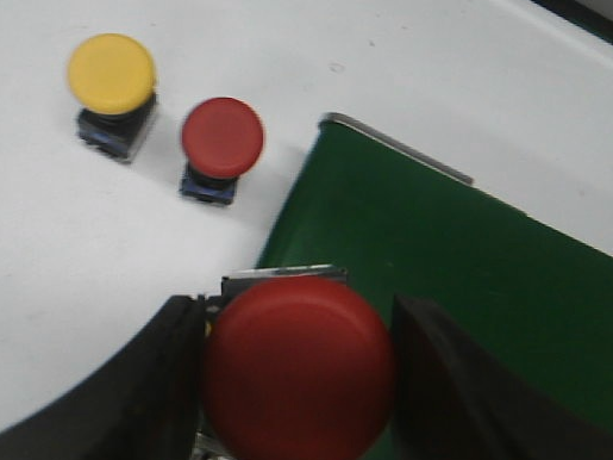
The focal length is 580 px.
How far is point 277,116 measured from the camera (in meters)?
0.35

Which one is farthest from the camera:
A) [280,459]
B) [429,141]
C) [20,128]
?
[429,141]

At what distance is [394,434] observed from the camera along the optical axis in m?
0.12

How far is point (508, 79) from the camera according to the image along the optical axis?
0.39 m

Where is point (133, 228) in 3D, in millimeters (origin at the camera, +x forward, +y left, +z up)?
(320, 95, 1)

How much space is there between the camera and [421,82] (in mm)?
376

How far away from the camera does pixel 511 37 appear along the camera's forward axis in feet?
1.30

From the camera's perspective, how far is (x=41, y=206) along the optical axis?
0.31 m

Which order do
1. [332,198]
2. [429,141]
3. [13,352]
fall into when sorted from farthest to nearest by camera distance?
[429,141] > [13,352] > [332,198]

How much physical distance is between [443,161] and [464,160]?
0.01 metres

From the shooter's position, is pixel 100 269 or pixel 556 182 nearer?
pixel 100 269

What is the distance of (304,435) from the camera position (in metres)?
0.11

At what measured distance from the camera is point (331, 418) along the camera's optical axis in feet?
0.36

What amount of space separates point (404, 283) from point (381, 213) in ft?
0.11

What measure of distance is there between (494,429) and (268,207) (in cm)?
26.9

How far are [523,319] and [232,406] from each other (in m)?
0.21

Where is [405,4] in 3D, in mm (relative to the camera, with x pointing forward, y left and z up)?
(385, -66, 150)

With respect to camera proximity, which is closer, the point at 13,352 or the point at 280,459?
the point at 280,459

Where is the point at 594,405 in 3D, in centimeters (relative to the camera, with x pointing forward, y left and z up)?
(28.0, -13.4, -8.1)

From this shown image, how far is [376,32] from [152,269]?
0.21 m

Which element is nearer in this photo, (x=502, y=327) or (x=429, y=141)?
(x=502, y=327)

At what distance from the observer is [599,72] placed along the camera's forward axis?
405 mm

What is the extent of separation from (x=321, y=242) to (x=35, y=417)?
19.7 cm
